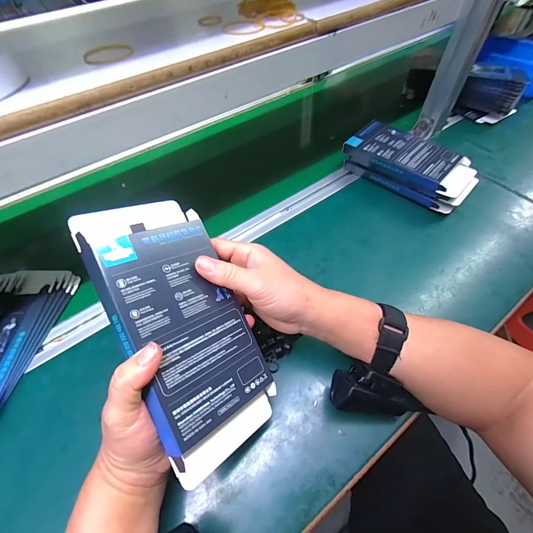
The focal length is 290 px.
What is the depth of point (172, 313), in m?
0.230
